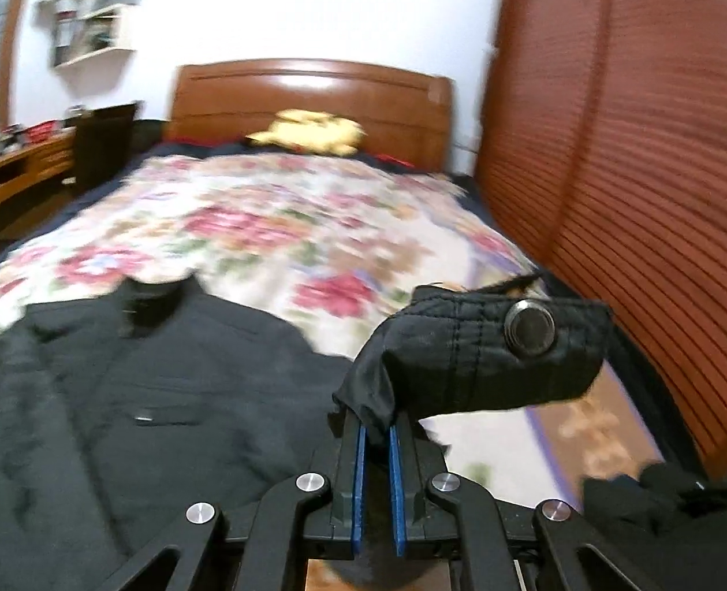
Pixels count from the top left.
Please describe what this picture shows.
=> A two-fingered gripper holds up a piece of black fabric with a round metallic button in a bedroom, where a dark garment lies on a bed with a floral cover.
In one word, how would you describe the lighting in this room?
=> Bright
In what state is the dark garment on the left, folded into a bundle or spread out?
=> The garment is spread out.
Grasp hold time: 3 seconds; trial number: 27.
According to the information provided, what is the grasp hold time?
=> 3 seconds
What's the depth of the black cuff fabric at pixel (484, 357) in this frame in cm? Spell it out.
=> Eleven centimetres.
